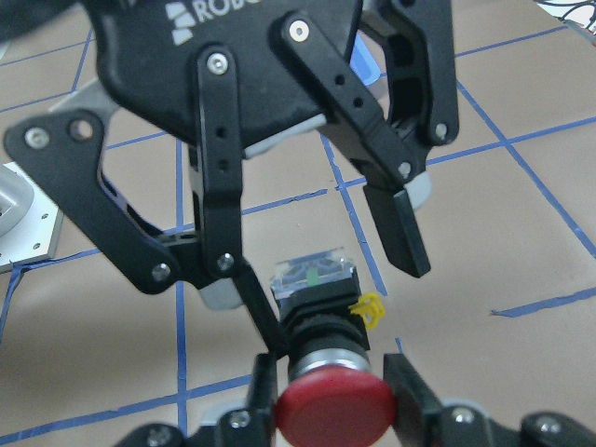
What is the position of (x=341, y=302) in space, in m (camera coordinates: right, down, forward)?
(0.016, 0.030, 0.168)

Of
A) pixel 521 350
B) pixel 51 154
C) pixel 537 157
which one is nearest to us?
pixel 51 154

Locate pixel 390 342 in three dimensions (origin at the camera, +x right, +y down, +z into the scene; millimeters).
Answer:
(95, 122, 450)

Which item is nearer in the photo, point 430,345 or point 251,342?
point 430,345

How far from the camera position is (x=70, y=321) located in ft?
1.767

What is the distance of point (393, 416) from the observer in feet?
0.421

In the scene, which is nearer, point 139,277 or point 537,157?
point 139,277

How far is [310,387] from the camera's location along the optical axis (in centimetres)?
13.2

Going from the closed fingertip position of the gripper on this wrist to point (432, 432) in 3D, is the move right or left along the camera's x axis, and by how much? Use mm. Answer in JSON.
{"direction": "right", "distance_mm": 21}

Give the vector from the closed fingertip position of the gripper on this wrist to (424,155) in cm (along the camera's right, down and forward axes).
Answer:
(3.6, -8.4, 0.6)

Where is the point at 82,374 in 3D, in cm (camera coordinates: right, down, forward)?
(-24.5, 17.0, 48.9)

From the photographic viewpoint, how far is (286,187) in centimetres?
62.7

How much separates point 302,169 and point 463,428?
55.8cm

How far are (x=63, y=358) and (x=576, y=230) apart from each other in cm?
61.6

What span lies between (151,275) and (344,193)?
47.8 cm

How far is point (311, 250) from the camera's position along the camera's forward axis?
54.4 cm

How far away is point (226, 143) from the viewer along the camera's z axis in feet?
0.438

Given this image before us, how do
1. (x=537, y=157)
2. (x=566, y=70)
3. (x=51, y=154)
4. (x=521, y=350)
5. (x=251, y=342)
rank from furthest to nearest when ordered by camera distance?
(x=566, y=70), (x=537, y=157), (x=251, y=342), (x=521, y=350), (x=51, y=154)

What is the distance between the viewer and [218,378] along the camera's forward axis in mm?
457

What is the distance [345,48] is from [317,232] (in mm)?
428

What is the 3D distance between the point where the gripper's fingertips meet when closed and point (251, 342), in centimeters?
33.0

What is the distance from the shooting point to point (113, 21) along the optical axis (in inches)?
4.58

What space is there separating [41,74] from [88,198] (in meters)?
1.068

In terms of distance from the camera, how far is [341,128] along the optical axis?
153mm

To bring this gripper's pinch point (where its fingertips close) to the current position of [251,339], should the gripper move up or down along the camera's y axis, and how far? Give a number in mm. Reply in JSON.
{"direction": "down", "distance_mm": 69}

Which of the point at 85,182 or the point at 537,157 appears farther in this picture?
the point at 537,157

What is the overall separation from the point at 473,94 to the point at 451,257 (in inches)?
12.69
